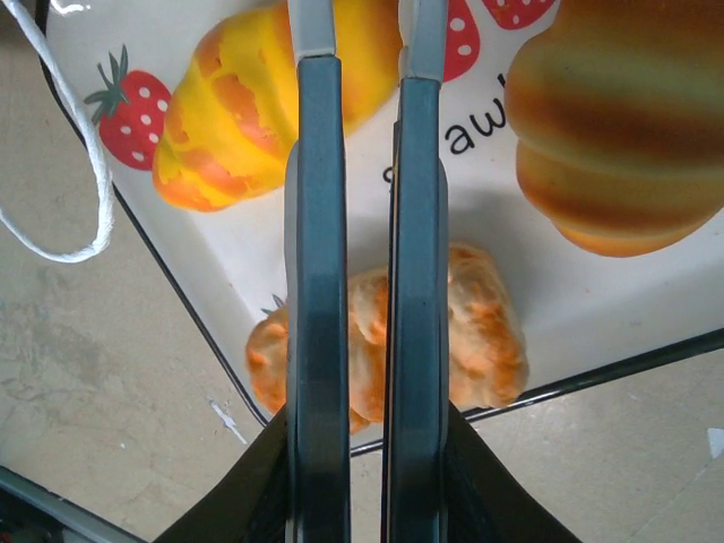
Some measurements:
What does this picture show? A gripper with two long blue-grey fingers is held over a white, strawberry-patterned tray holding three bread-like items.
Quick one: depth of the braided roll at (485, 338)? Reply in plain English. Roughly 146 millimetres from the viewpoint.
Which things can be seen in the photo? A two-fingered gripper, a white tray with a dark rim and strawberry pictures, three bread-like items, and a white cord.
